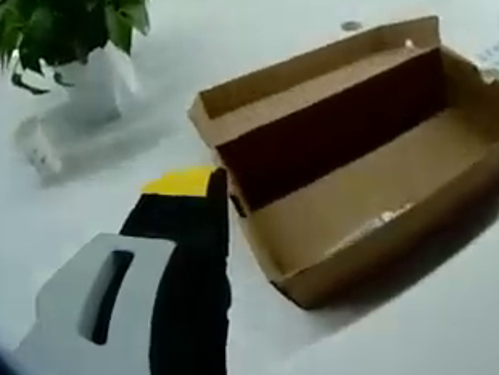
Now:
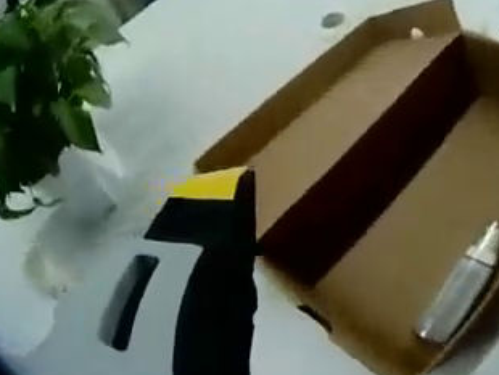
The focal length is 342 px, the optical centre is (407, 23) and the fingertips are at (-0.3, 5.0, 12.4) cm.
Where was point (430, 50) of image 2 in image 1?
[406, 55]
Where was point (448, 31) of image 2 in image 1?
[430, 44]
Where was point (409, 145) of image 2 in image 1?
[371, 123]
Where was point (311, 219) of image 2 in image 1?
[267, 159]
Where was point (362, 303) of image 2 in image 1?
[285, 232]
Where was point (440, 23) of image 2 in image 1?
[426, 37]
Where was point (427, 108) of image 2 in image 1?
[394, 98]
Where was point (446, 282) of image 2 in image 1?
[355, 232]
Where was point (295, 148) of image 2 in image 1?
[277, 109]
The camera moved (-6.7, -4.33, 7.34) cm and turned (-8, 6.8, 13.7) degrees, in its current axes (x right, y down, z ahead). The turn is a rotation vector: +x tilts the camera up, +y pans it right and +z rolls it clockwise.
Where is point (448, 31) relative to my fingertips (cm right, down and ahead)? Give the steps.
In image 1: (430, 44)
Lens distortion: small
Corrected for the turn = (430, 44) rotated by (8, -6.8, -13.7) degrees = (388, -5)
Parallax in x = 388 - 448 = -60 px
Pixels from centre = 388 - 407 = -19 px
Depth = (focal length · move right - pixels from centre · move ahead) / parallax = (342 · (-6.7) - (-19) · 7.34) / (-60) = (-2291.4 - (-139.46)) / (-60) = -2151.94 / (-60) = 35.9 cm
Right of the camera = (x - centre x) · depth / focal length = (448 - 407) · 35.9 / 342 = 4.3 cm
Down from the camera = (y - centre y) · depth / focal length = (31 - 23) · 35.9 / 342 = 0.8 cm
From the fingertips = (right, down, depth) - fingertips = (4.3, 0.8, 35.9) - (-0.3, 5.0, 12.4) = (4.6, -4.2, 23.5) cm
Between the fingers? no
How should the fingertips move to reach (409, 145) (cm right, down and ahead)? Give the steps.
In image 1: (371, 123)
Lens distortion: small
Corrected for the turn = (371, 123) rotated by (8, -6.8, -13.7) degrees = (350, 85)
Parallax in y = 85 - 145 = -60 px
Pixels from centre = 85 - 23 = 62 px
Depth = (focal length · move down - pixels from centre · move ahead) / parallax = (342 · (-4.33) - 62 · 7.34) / (-60) = (-1480.86 - 455.08) / (-60) = -1935.94 / (-60) = 32.3 cm
Right of the camera ≈ 0.2 cm
Down from the camera ≈ 12.0 cm
From the fingertips = (right, down, depth) - fingertips = (0.2, 12.0, 32.3) - (-0.3, 5.0, 12.4) = (0.5, 7.0, 19.9) cm
Between the fingers? no
